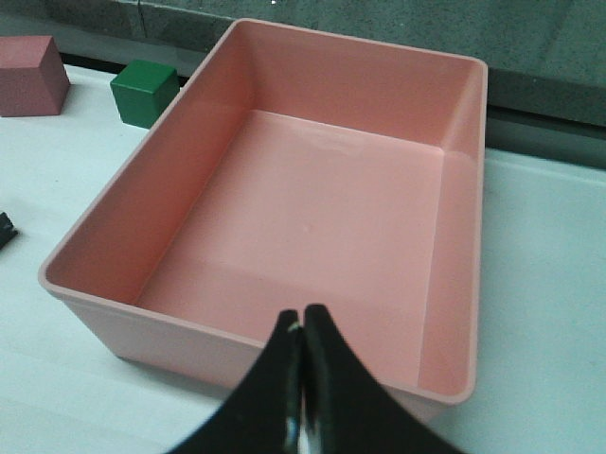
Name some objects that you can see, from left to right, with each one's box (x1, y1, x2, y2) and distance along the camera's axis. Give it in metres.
1. dark pink block: [0, 36, 70, 116]; 0.473 m
2. pink plastic bin: [40, 20, 487, 419]; 0.466 m
3. green block: [110, 61, 179, 128]; 0.464 m

